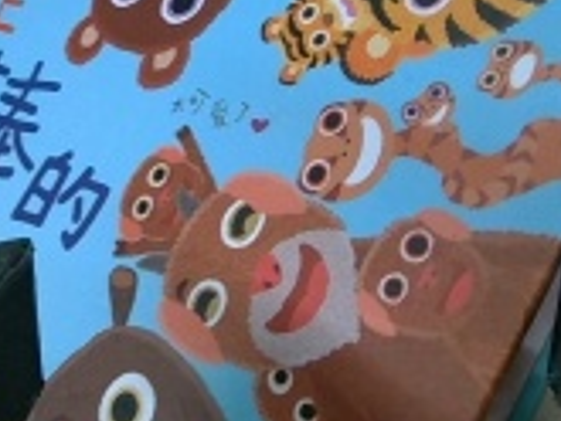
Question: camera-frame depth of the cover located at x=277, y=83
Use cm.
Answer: about 15.3 centimetres

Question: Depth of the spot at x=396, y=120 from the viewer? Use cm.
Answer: about 13.0 centimetres

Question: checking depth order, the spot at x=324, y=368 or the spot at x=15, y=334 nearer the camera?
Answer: the spot at x=15, y=334

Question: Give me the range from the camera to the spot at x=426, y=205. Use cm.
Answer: about 12.0 centimetres

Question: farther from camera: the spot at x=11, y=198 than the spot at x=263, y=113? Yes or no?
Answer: yes

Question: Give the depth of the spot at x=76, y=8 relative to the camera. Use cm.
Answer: about 19.1 centimetres

